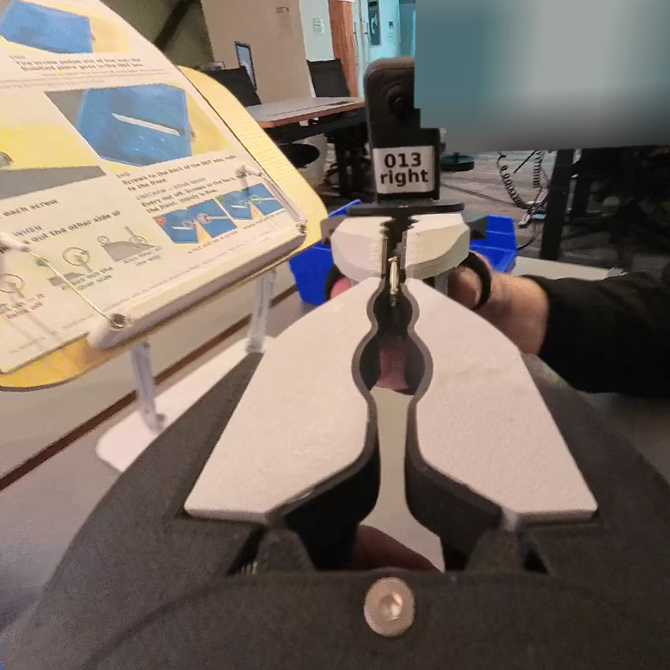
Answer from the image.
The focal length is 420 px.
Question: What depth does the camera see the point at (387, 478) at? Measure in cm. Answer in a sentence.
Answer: Along the camera's viewing axis, the point at (387, 478) is 37.5 centimeters out.

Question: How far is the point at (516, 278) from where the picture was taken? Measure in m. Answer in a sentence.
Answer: Seen from the camera, the point at (516, 278) lies at a depth of 0.318 meters.

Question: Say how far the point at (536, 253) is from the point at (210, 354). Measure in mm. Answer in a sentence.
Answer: The segment joining the point at (536, 253) and the point at (210, 354) has a length of 2128 millimeters.

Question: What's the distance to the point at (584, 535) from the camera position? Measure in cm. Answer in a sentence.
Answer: In camera coordinates, the point at (584, 535) has a depth of 5.7 centimeters.

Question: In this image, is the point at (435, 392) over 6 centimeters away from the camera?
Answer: yes

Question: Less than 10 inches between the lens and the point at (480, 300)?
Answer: yes

